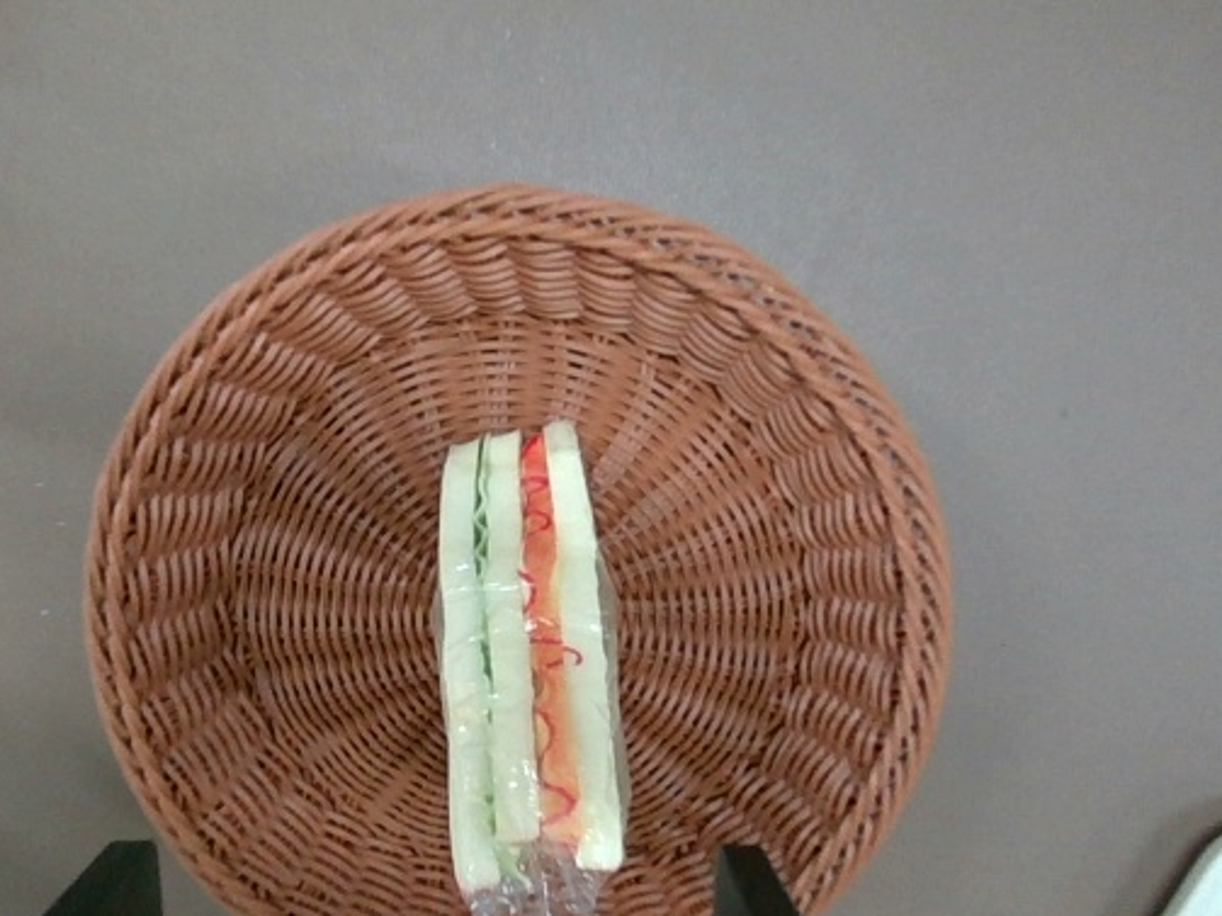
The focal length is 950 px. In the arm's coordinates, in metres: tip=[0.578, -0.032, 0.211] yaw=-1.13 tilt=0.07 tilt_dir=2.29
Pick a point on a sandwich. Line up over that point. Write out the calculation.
Sandwich: at (530, 654)
Going straight down, the gripper lands at: (496, 665)
Offset right in the image ≈ 0.010 m
Offset up in the image ≈ 0.002 m
Image right, in the arm's axes = (cos(yaw), sin(yaw)) = (cos(-1.13), sin(-1.13)) = (0.427, -0.904)
Image up, in the arm's axes = (-sin(yaw), cos(yaw)) = (0.904, 0.427)
Move = offset right * image right + offset up * image up = 0.010 * (0.427, -0.904) + 0.002 * (0.904, 0.427) = (0.006, -0.008) m
New position = tip + move = (0.578, -0.032) + (0.006, -0.008) = (0.584, -0.040) m
Length of the move = sqrt(0.006^2 + (-0.008)^2) = 0.010 m
Lined up before the move (within 0.02 m)? 0.010 < 0.02, so yes
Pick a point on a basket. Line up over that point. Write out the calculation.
Basket: at (268, 620)
Going straight down, the gripper lands at: (496, 665)
Offset right in the image ≈ -0.096 m
Offset up in the image ≈ -0.009 m, ignoring height (the point only appears above the landing spot because of the viewpoint)
Image right, in the arm's axes = (cos(yaw), sin(yaw)) = (cos(-1.13), sin(-1.13)) = (0.427, -0.904)
Image up, in the arm's axes = (-sin(yaw), cos(yaw)) = (0.904, 0.427)
Move = offset right * image right + offset up * image up = -0.096 * (0.427, -0.904) + (-0.009) * (0.904, 0.427) = (-0.049, 0.083) m
New position = tip + move = (0.578, -0.032) + (-0.049, 0.083) = (0.529, 0.051) m
Length of the move = sqrt((-0.049)^2 + 0.083^2) = 0.096 m
Lined up before the move (within 0.02 m)? 0.096 >= 0.02, so no
